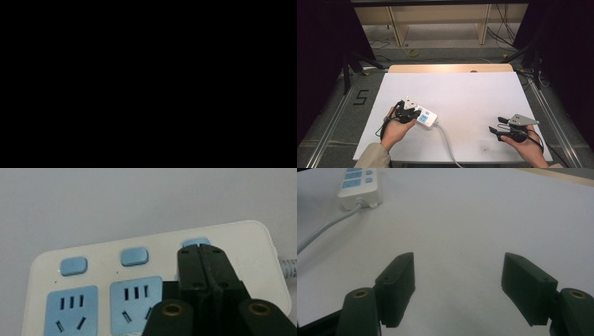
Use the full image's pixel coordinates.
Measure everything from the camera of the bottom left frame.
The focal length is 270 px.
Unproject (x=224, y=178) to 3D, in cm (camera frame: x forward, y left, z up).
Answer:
(23.6, -7.0, 6.8)

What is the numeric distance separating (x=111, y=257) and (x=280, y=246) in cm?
12.9

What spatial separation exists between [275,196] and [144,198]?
4.58 inches

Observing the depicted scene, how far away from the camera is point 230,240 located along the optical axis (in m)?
0.177

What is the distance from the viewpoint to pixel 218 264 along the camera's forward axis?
0.304 ft

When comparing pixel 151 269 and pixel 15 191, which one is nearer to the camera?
pixel 151 269

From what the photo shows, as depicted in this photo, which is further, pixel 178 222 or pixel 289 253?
pixel 178 222

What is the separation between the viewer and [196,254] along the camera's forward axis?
0.109 m

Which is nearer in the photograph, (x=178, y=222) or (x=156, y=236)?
(x=156, y=236)

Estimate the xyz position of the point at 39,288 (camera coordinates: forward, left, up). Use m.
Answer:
(0.187, 0.072, -0.025)

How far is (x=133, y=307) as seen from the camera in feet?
0.552

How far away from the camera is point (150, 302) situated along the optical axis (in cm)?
16.8

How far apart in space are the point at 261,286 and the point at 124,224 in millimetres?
125

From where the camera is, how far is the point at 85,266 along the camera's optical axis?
0.609 feet

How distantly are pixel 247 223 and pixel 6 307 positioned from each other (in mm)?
195

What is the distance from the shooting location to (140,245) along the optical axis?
0.611 feet

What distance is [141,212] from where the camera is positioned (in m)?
0.236
